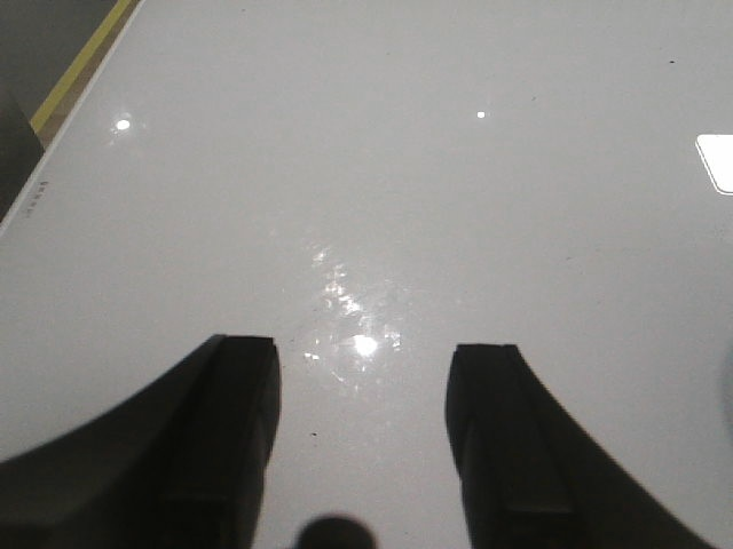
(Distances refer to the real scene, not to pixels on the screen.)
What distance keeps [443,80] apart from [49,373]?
0.449 m

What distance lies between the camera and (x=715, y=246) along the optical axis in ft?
1.438

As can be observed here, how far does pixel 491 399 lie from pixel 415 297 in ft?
1.062

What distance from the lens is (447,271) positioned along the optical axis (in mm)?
433

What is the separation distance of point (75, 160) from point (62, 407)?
25.9 centimetres

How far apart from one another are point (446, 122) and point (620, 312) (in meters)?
0.247

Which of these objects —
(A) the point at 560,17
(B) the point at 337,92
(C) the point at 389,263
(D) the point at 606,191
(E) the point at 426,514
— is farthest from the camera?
(A) the point at 560,17

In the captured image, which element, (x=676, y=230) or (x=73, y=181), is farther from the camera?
(x=73, y=181)

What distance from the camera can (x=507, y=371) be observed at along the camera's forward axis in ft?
0.342

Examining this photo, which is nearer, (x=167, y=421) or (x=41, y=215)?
(x=167, y=421)

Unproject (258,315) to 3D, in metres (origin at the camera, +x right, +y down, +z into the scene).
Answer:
(-0.081, 0.049, 0.414)

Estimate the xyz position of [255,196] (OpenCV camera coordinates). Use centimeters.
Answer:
(-9.8, -4.7, 49.5)

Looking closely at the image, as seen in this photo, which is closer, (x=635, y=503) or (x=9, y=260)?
(x=635, y=503)

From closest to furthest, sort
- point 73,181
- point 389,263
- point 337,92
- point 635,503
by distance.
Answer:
point 635,503
point 389,263
point 73,181
point 337,92

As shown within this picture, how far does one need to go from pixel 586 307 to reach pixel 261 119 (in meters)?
0.353

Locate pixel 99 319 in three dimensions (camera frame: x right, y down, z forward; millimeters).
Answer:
(-198, 52, 418)

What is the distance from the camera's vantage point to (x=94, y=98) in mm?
598

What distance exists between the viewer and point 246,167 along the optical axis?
519mm

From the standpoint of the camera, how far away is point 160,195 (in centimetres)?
50.0

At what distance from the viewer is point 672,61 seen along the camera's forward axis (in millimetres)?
600

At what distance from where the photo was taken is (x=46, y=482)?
0.066 metres

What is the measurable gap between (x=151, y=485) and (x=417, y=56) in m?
0.610

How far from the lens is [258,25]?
685 millimetres
